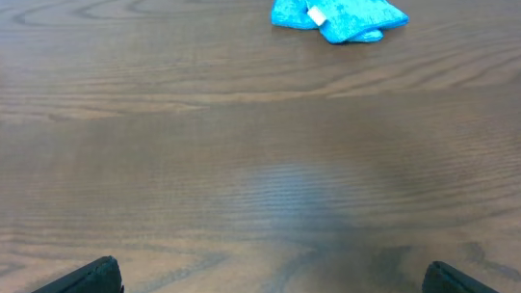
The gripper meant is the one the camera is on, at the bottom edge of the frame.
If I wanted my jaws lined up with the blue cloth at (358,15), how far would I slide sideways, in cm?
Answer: 11.0 right
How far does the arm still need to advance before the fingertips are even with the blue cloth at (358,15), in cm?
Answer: 36.2
